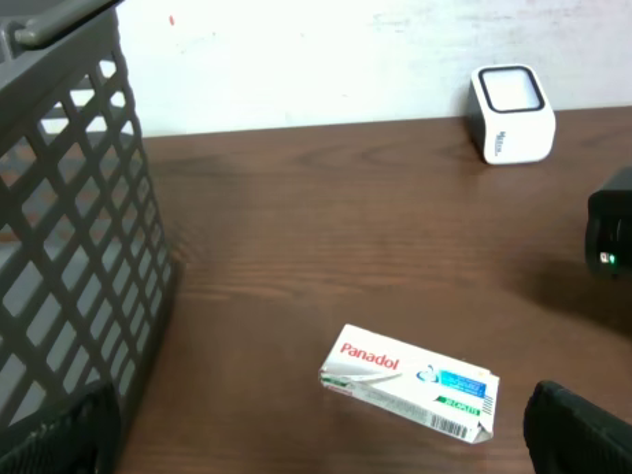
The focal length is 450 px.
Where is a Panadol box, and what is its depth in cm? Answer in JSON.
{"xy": [410, 381], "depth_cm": 33.5}
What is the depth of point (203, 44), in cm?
60.8
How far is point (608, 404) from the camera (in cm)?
33.9
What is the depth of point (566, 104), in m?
0.668
